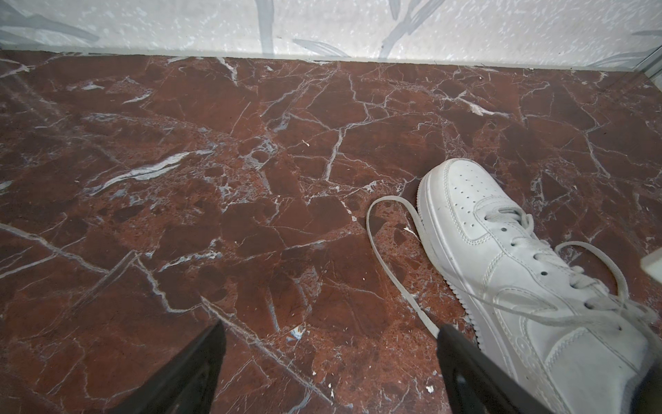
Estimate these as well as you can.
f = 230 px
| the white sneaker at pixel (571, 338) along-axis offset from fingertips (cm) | 3.0 |
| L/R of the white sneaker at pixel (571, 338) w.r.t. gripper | right |
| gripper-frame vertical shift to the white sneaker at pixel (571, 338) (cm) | down: 4.4 |
